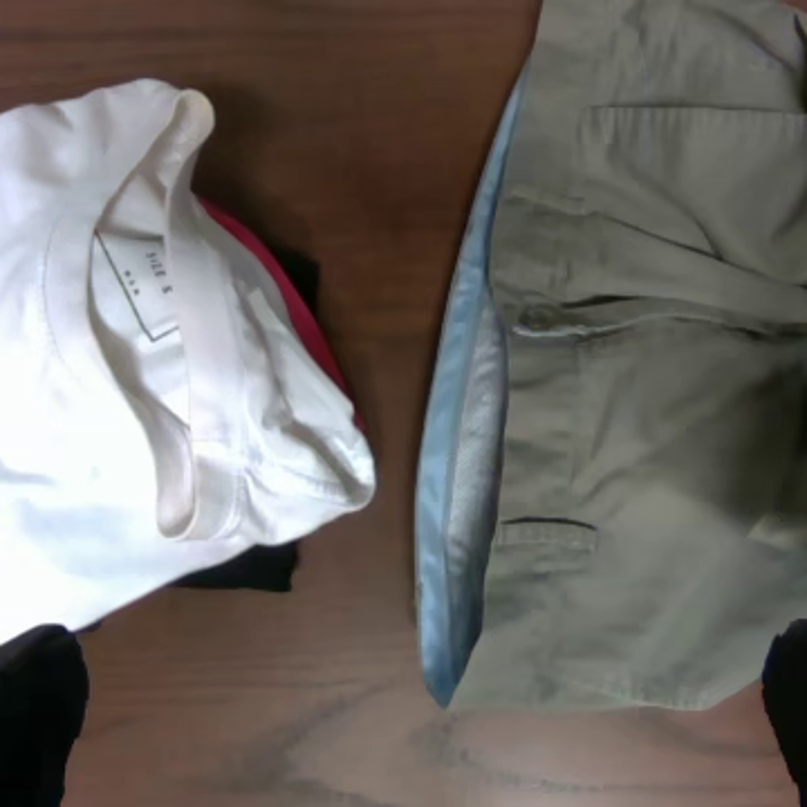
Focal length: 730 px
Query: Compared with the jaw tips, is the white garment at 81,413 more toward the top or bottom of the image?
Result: top
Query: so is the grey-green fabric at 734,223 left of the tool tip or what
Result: no
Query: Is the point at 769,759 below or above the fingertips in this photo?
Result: below
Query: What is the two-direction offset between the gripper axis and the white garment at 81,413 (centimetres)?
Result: 12.9 centimetres left / 5.1 centimetres down
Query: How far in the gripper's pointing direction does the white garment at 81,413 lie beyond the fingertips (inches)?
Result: 6.8 inches
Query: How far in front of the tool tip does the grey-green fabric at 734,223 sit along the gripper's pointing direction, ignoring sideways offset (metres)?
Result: 0.364 metres
